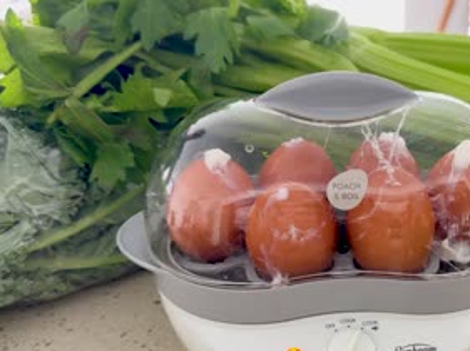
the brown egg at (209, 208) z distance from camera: 44.0 cm
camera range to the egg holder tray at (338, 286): 42.3 cm
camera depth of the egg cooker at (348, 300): 42.4 cm
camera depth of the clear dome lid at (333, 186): 44.0 cm
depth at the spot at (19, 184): 49.3 cm
